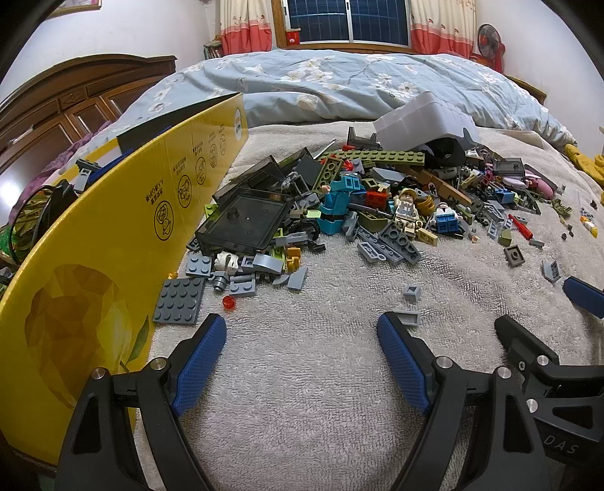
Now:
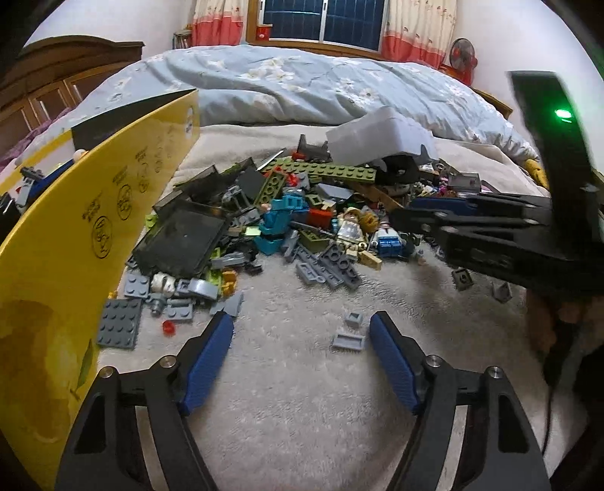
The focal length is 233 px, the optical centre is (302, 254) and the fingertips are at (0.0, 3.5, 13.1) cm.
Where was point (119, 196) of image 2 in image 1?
[179, 185]
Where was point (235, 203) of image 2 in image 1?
[295, 188]
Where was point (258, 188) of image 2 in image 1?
[315, 174]
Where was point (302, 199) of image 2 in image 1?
[359, 182]
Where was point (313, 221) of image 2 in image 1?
[371, 202]
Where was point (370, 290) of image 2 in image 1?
[428, 265]
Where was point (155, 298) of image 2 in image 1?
[218, 275]
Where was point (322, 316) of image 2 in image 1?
[383, 293]
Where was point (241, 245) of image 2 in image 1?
[303, 225]
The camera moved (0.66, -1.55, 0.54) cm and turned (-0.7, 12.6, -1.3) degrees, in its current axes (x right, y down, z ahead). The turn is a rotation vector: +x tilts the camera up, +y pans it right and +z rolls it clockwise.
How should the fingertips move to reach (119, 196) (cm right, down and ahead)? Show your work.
Same point in image 1: (179, 185)
Lens distortion: too large to triangulate
Depth by eye ≈ 12.1 cm
Right of the camera ≈ -12.8 cm
Down from the camera ≈ -4.0 cm
Offset = (right, down, depth) - fingertips = (-12.8, -4.0, 12.1) - (0.0, 3.5, 13.1) = (-12.8, -7.5, -1.0) cm
If I closed now, would that point be between the fingertips? no
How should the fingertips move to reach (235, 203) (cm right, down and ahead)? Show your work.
Same point in image 1: (295, 188)
Lens distortion: small
With the camera's turn undone = (295, 188) rotated by (0.7, -12.6, 1.3) degrees = (244, 182)
Shift in y = 182 - 203 = -21 px
Pixels from centre = 182 - 254 = -72 px
Depth = (focal length * move down - pixels from centre * move ahead) / shift = (233 * (-1.55) - (-72) * 0.54) / (-21) = (-361.15 - (-38.88)) / (-21) = -322.27 / (-21) = 15.3 cm
Right of the camera ≈ -4.6 cm
Down from the camera ≈ -3.5 cm
Offset = (right, down, depth) - fingertips = (-4.6, -3.5, 15.3) - (0.0, 3.5, 13.1) = (-4.6, -7.0, 2.2) cm
If I closed now, would that point be between the fingertips? no
